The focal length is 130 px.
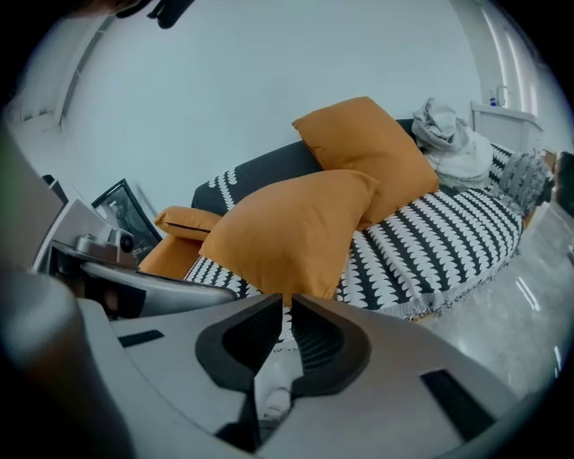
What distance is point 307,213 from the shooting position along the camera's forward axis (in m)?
0.201

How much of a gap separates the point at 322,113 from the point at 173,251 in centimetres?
87.1

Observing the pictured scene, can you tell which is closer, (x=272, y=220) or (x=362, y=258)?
(x=272, y=220)

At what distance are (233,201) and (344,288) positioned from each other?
2.085 ft

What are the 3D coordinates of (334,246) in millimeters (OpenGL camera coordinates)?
(72, -31, -195)

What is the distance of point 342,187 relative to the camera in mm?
260

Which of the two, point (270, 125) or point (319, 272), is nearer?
point (319, 272)

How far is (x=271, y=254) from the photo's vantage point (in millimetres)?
201

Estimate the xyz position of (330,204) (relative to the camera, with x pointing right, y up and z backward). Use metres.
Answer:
(0.074, 0.037, -0.222)

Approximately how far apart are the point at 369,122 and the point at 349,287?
0.552 m

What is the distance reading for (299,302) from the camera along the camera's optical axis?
0.091 metres

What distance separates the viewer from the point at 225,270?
0.434m

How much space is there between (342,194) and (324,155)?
0.934ft

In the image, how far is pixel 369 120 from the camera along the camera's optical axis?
37.7 centimetres

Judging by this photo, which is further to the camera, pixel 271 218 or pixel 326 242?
pixel 271 218

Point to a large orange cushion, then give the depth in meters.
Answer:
(287, 234), 0.194 meters

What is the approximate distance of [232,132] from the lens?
577 mm

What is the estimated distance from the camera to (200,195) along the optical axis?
2.293 ft
